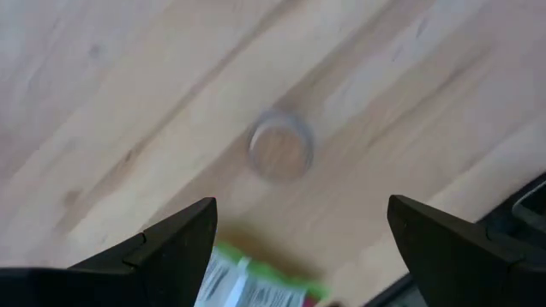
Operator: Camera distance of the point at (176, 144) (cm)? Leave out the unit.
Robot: 20.8
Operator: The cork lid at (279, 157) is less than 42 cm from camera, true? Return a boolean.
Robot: True
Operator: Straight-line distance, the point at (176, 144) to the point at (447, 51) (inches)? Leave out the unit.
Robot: 8.0
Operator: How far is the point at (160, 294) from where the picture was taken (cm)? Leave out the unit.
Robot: 6.6
